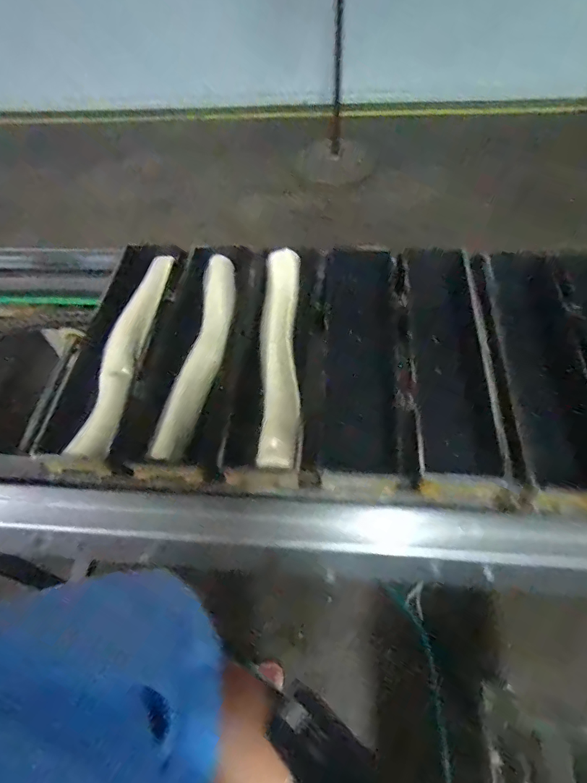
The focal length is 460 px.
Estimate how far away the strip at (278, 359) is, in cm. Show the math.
Edge pixels: (284, 249), (277, 468)
Physical size ≈ 30.0 cm
Size in the image = √((284 - 277)² + (468 - 249)²) = 219 px
Distance = focal length · physical size / size in the image = 460 · 30.0 / 219 = 63.0 cm
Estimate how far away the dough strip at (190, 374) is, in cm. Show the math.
Edge pixels: (231, 261), (167, 461)
Physical size ≈ 29.5 cm
Size in the image = √((231 - 167)² + (461 - 261)²) = 210 px
Distance = focal length · physical size / size in the image = 460 · 29.5 / 210 = 64.6 cm
